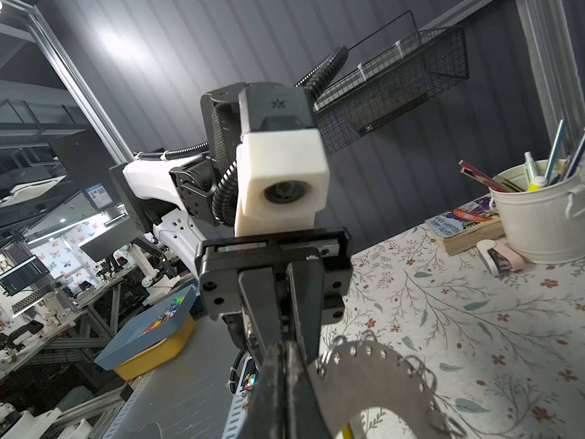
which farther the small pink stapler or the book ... the book
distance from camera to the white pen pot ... 13.2 inches
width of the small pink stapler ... 1.9 inches
